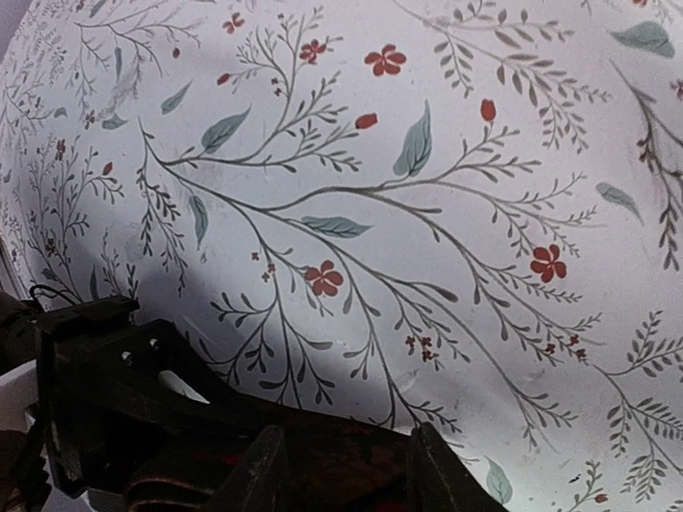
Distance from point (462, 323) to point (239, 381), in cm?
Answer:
About 10.5 centimetres.
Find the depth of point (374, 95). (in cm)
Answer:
About 14.1 centimetres.
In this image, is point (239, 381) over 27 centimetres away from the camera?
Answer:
No.
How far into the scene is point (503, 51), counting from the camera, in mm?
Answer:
About 123 millimetres.
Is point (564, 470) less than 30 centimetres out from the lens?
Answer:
Yes.
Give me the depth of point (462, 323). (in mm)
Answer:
About 130 millimetres.
